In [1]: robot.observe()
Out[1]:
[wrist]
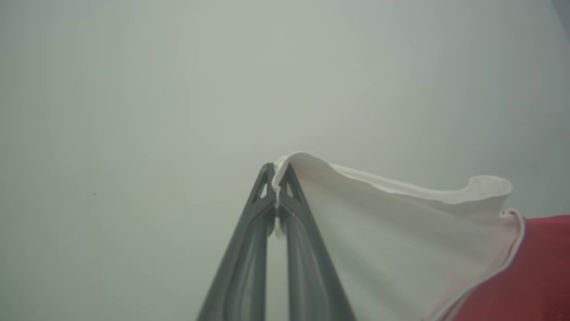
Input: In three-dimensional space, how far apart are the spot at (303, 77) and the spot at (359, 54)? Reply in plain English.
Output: 13.8 cm or so.
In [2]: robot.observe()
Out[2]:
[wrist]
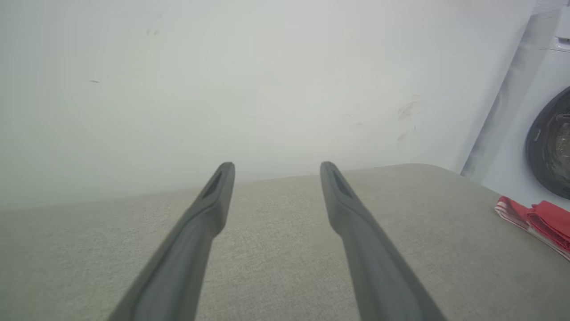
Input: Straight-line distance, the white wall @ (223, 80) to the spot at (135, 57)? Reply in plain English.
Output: Roughly 16.3 cm in a straight line.
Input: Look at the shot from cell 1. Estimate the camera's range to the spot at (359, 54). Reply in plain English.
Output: I'd say 48.3 cm.
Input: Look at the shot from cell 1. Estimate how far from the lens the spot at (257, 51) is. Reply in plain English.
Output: Maybe 45.6 cm.
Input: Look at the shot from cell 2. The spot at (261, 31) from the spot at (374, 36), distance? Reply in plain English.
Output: It comes to 31.0 cm.
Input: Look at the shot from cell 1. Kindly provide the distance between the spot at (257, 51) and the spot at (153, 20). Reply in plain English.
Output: approx 21.9 cm
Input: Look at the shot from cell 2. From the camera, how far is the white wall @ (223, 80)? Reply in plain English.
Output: 47.1 cm.
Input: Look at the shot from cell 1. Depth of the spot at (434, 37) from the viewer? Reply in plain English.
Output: Around 49.1 cm.
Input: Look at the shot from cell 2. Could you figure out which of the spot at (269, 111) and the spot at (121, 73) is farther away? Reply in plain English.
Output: It's the spot at (269, 111).
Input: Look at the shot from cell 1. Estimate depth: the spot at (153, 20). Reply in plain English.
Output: Close to 43.5 cm.
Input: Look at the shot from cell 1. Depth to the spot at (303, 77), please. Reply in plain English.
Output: The depth is 46.8 cm.
